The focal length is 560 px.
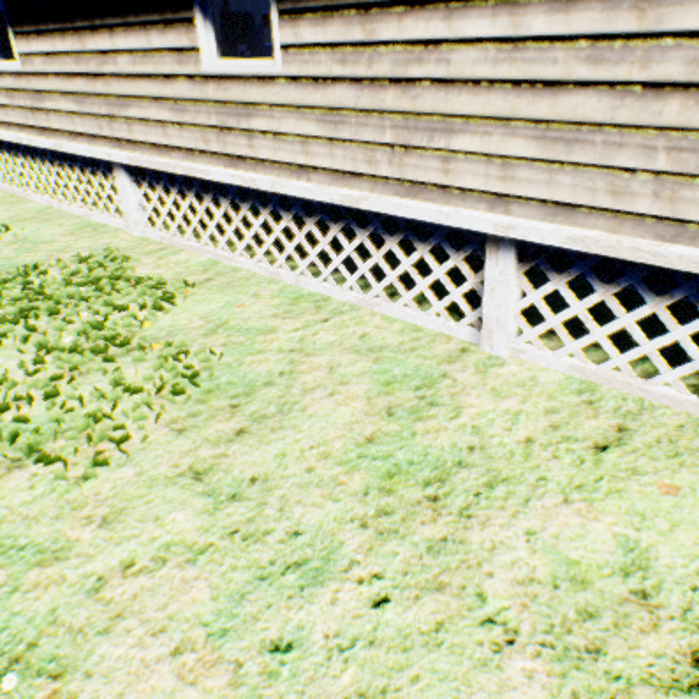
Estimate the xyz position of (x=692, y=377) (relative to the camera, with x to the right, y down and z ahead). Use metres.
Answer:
(2.34, 0.17, 3.89)

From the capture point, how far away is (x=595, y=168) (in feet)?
10.4

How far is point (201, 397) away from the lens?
13.0ft

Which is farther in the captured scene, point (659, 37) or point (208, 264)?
point (208, 264)

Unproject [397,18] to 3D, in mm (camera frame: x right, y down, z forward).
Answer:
(317, -2229, 3527)

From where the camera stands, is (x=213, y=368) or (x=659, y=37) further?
(x=213, y=368)

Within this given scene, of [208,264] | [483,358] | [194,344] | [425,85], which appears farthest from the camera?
[208,264]

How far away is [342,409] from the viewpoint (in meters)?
3.78

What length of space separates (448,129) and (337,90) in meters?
1.00

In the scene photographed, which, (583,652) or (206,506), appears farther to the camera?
(206,506)

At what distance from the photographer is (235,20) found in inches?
491

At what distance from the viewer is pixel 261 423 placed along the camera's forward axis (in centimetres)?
369

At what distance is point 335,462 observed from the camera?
336cm

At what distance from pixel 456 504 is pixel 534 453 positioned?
0.62 metres

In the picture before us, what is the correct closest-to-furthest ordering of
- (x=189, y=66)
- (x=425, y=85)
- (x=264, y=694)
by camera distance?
(x=264, y=694), (x=425, y=85), (x=189, y=66)

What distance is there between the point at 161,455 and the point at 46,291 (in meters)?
3.16

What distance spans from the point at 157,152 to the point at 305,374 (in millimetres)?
3450

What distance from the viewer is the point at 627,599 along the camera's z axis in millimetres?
2555

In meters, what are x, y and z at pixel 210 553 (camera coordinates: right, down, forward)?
(-0.67, 0.96, 2.86)

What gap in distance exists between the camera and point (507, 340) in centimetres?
416

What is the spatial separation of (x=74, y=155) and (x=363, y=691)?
295 inches

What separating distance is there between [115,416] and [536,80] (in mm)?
3412

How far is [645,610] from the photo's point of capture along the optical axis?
99.0 inches
